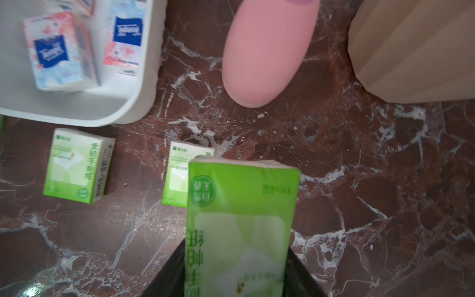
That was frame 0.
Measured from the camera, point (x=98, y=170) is 199 mm away.
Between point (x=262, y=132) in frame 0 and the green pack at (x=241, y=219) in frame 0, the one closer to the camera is the green pack at (x=241, y=219) in frame 0.
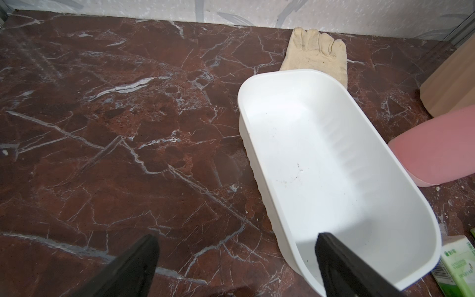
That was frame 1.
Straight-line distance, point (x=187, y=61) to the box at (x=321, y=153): 282 mm.
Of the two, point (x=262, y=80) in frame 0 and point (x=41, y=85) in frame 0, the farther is point (x=41, y=85) in frame 0.
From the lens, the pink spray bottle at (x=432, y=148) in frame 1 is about 224 mm away.
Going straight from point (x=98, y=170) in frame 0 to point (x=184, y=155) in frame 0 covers 103 mm.
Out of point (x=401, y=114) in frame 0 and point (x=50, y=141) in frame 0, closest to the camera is point (x=50, y=141) in frame 0.
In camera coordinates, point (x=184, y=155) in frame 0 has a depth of 199 mm.
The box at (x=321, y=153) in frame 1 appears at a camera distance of 257 mm.
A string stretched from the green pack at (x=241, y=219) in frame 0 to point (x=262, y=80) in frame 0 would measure 128 mm.
